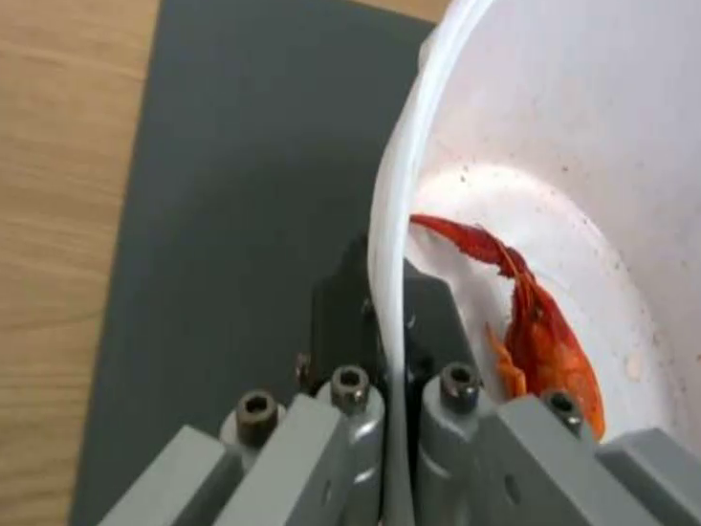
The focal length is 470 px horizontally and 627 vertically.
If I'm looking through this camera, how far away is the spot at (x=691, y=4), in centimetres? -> 18.0 centimetres.
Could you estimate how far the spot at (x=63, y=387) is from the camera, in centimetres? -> 18.4 centimetres or so.
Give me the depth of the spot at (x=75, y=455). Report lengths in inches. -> Roughly 6.9 inches from the viewpoint.
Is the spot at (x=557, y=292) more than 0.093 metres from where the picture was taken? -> yes
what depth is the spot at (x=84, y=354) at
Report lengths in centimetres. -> Estimated at 19.1 centimetres.
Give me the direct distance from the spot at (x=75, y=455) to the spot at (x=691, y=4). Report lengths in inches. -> Just about 10.6 inches.
